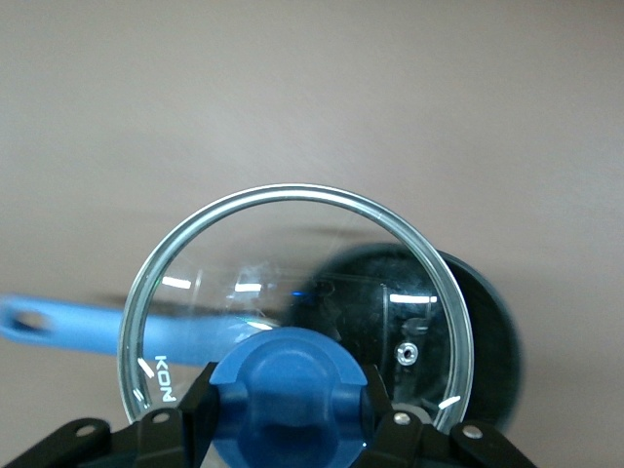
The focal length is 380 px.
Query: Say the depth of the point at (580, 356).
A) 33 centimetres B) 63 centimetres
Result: A
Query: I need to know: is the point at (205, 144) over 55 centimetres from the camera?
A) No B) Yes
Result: A
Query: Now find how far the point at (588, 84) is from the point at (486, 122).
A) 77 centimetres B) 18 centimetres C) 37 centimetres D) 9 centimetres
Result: D
